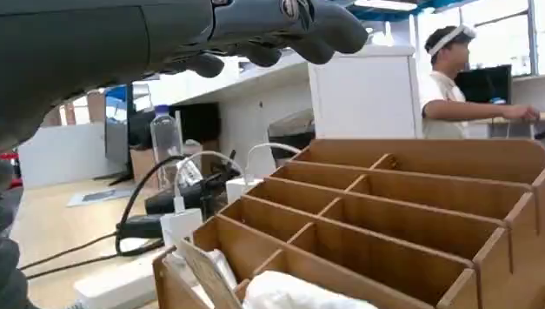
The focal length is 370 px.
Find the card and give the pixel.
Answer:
[217, 293]

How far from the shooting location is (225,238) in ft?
0.851

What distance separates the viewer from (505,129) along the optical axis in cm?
234.6

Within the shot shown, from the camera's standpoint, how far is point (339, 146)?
0.273m

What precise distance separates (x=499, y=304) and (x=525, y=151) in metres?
0.077

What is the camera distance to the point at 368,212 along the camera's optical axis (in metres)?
0.198

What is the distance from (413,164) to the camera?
0.736 ft

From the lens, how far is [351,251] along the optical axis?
0.181 meters

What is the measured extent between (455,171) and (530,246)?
6.2 cm

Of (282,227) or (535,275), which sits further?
(282,227)

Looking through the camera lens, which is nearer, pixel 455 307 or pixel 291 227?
pixel 455 307

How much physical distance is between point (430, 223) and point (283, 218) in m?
0.091

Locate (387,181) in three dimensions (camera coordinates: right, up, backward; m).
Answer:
(0.065, -0.015, -0.211)

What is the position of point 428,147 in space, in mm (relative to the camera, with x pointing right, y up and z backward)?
(90, 4, -215)

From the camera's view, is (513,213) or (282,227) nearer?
(513,213)

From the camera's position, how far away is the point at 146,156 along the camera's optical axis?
1.069 meters

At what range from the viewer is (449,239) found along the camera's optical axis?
16.1 centimetres
